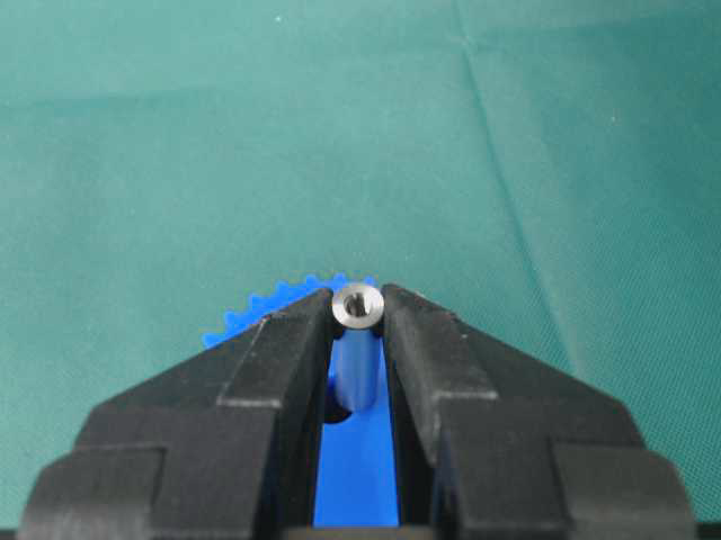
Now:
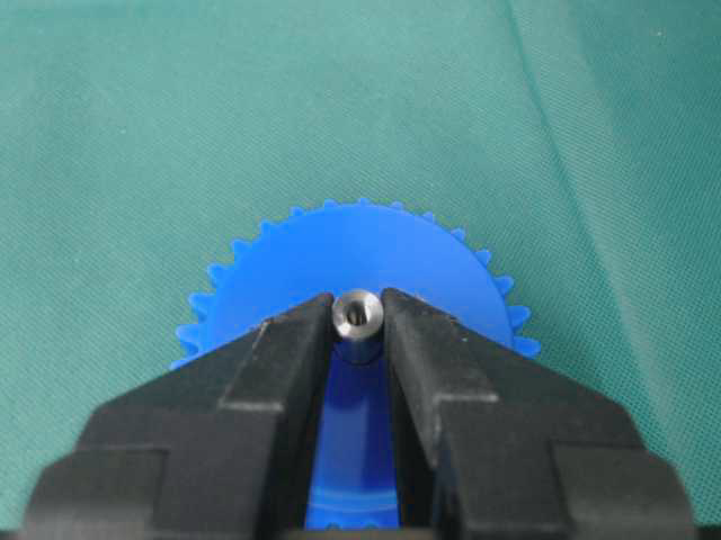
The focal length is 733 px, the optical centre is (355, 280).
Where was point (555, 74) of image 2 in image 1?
[518, 157]
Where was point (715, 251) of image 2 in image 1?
[660, 318]
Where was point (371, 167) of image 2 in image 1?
[351, 242]
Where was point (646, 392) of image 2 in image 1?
hidden
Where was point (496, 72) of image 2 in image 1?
[465, 156]
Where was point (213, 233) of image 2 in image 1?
[209, 303]
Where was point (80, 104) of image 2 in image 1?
[95, 187]
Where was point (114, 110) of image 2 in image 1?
[124, 192]
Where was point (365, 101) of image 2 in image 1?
[347, 183]
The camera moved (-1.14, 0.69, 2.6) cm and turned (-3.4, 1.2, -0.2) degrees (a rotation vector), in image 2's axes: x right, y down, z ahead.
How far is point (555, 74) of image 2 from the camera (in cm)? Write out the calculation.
Match in image 1: (518, 157)
Lens distortion: small
Corrected for the turn = (518, 157) rotated by (3.4, -1.2, 0.2) degrees = (504, 113)
Disparity in x = 504 - 555 = -51 px
Pixels from centre = 504 - 355 = 149 px
Depth = (focal length × move right - pixels from centre × move ahead) / disparity = (733 × (-1.14) - 149 × 2.6) / (-51) = (-835.62 - 387.4) / (-51) = -1223.02 / (-51) = 24.0 cm
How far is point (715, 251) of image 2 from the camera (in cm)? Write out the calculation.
Match in image 1: (660, 318)
Lens distortion: small
Corrected for the turn = (660, 318) rotated by (3.4, -1.2, 0.2) degrees = (642, 275)
Disparity in x = 642 - 715 = -73 px
Pixels from centre = 642 - 355 = 287 px
Depth = (focal length × move right - pixels from centre × move ahead) / disparity = (733 × (-1.14) - 287 × 2.6) / (-73) = (-835.62 - 746.2) / (-73) = -1581.82 / (-73) = 21.7 cm
